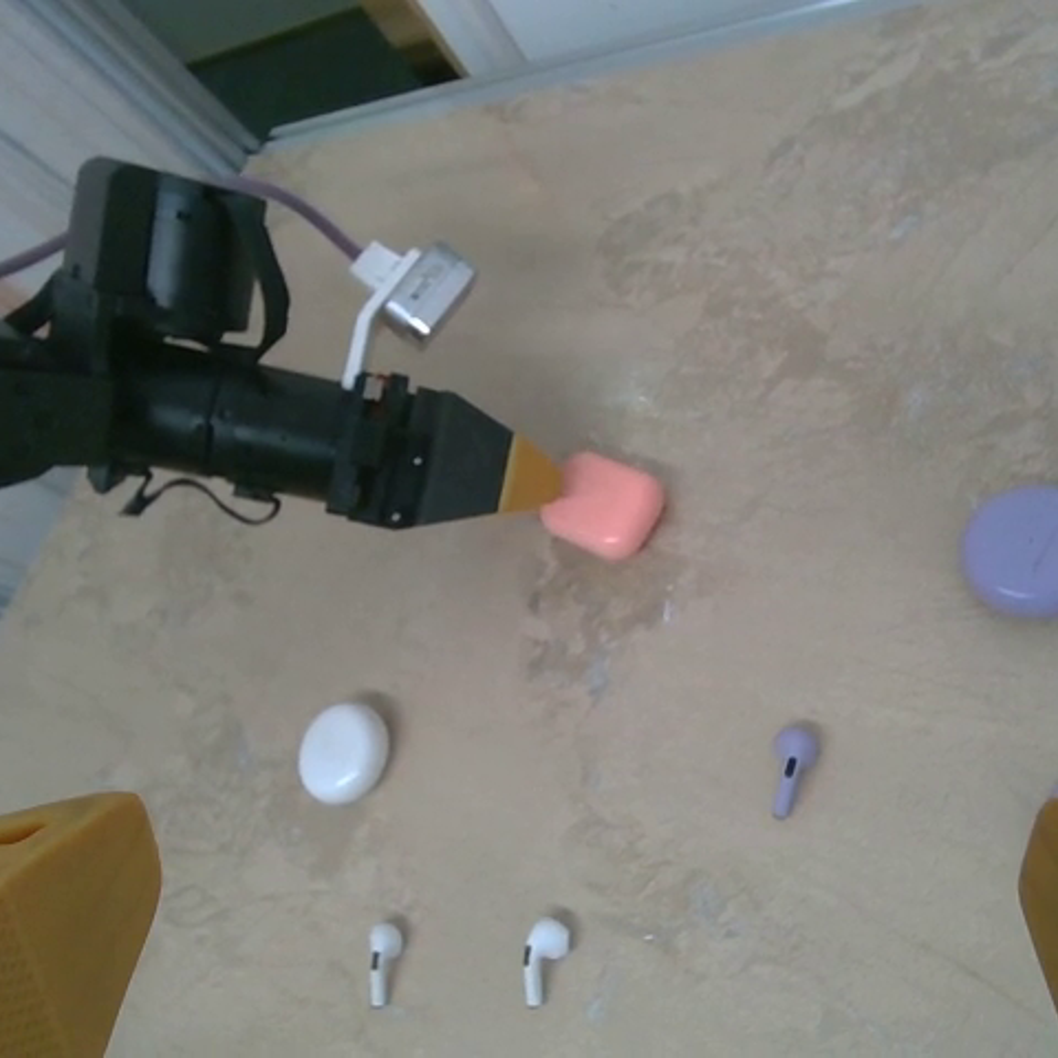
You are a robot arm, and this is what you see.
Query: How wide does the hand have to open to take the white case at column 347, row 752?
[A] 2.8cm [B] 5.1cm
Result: [B]
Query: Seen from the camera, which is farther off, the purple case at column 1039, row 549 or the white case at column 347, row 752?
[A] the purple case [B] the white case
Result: [B]
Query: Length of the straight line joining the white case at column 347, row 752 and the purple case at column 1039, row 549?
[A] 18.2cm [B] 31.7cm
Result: [B]
